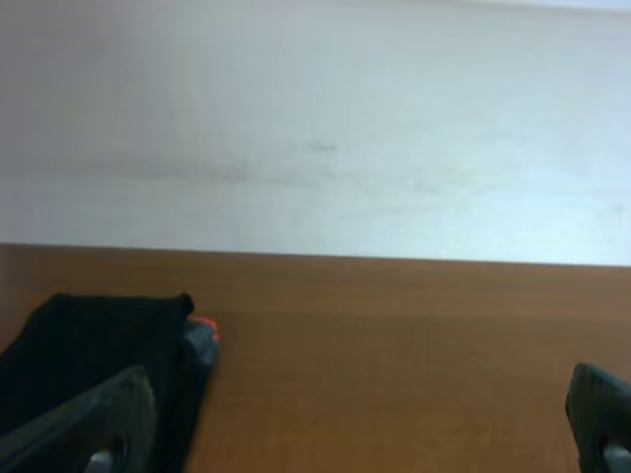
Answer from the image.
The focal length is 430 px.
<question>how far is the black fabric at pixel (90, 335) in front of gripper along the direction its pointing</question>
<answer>24.1cm</answer>
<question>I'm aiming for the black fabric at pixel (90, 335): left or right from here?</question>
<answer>left</answer>
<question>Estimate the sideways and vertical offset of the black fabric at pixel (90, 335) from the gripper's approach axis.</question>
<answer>left by 25.5cm, then down by 18.3cm</answer>
